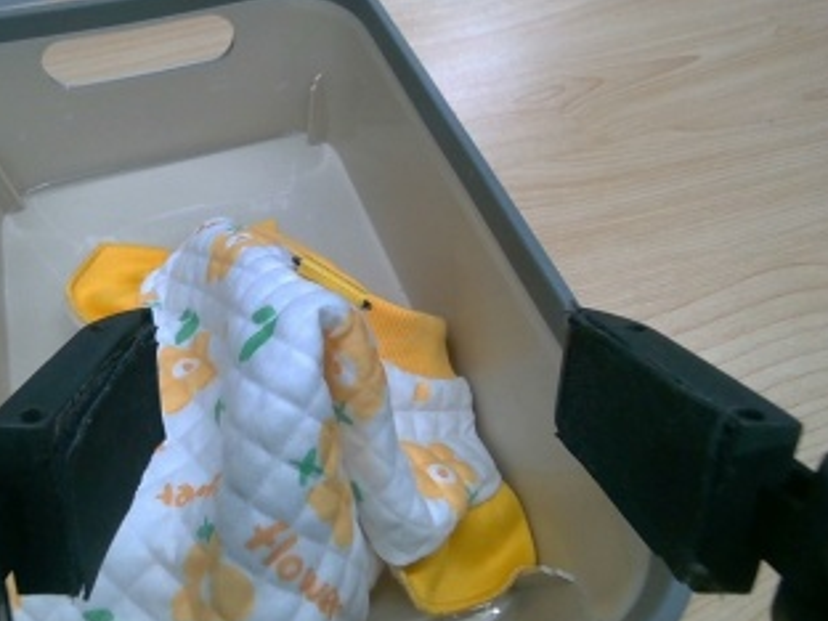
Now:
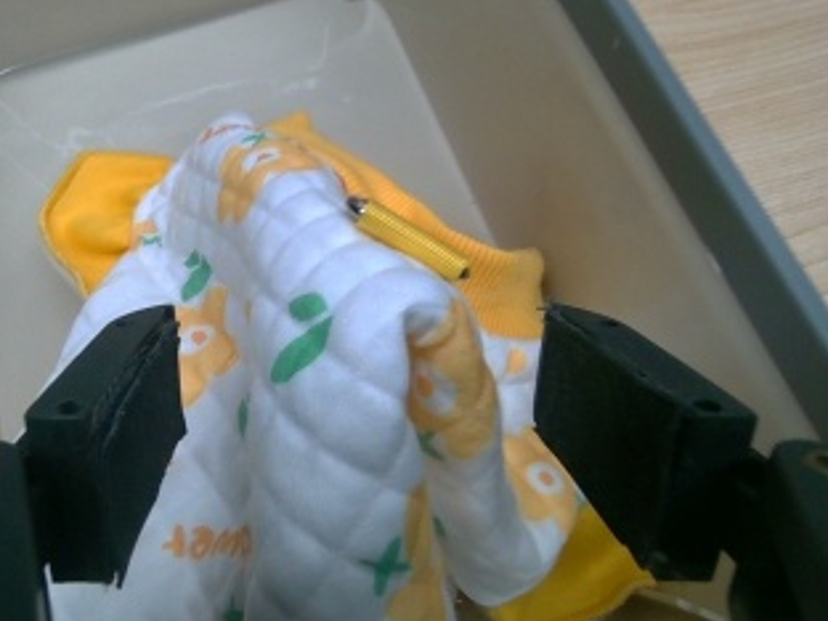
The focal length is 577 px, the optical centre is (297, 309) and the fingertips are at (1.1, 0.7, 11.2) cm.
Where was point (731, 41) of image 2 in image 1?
[591, 182]
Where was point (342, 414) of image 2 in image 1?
[281, 369]
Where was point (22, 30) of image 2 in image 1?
[62, 156]
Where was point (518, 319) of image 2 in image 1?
[426, 362]
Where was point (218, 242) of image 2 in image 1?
[205, 298]
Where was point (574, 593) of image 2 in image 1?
[477, 576]
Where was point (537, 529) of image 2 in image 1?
[431, 502]
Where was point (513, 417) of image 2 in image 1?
[421, 434]
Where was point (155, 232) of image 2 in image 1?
[156, 299]
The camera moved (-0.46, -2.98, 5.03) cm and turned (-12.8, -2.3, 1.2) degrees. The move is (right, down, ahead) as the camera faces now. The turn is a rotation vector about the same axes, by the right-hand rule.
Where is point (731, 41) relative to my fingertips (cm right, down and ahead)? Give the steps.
Match in image 1: (591, 182)
Lens distortion: small
Without the rotation = (591, 182) rotated by (12.8, 2.3, -1.2) degrees = (642, 25)
Disparity in x = 642 - 731 = -89 px
Pixels from centre = 642 - 297 = 345 px
Depth = (focal length × move right - pixels from centre × move ahead) / disparity = (577 × (-0.46) - 345 × 5.03) / (-89) = (-265.42 - 1735.35) / (-89) = -2000.77 / (-89) = 22.5 cm
Right of the camera ≈ 17.1 cm
Down from the camera ≈ -10.6 cm
Offset = (right, down, depth) - fingertips = (17.1, -10.6, 22.5) - (1.1, 0.7, 11.2) = (16.0, -11.3, 11.3) cm
Would closing now pinch that exact spot? no
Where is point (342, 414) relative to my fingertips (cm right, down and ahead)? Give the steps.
Match in image 1: (281, 369)
Lens distortion: small
Without the rotation = (281, 369) rotated by (12.8, 2.3, -1.2) degrees = (304, 240)
Disparity in y = 240 - 414 = -174 px
Pixels from centre = 240 - 309 = -69 px
Depth = (focal length × move down - pixels from centre × move ahead) / disparity = (577 × (-2.98) - (-69) × 5.03) / (-174) = (-1719.46 - (-347.07)) / (-174) = -1372.39 / (-174) = 7.9 cm
Right of the camera = (x - centre x) × depth / focal length = (342 - 297) × 7.9 / 577 = 0.6 cm
Down from the camera = (y - centre y) × depth / focal length = (414 - 309) × 7.9 / 577 = 1.4 cm
Offset = (right, down, depth) - fingertips = (0.6, 1.4, 7.9) - (1.1, 0.7, 11.2) = (-0.5, 0.7, -3.3) cm
Would closing now pinch that exact spot? maybe
